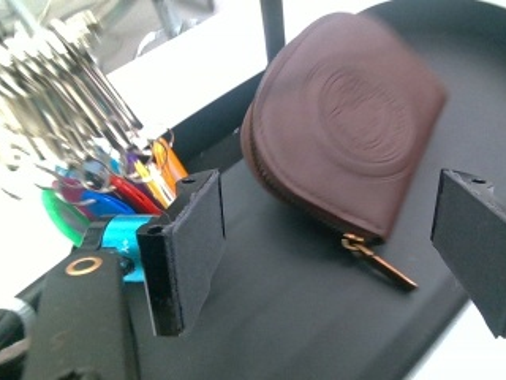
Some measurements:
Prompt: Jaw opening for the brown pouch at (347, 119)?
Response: 8.3 cm

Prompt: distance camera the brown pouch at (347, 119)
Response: 15.5 cm

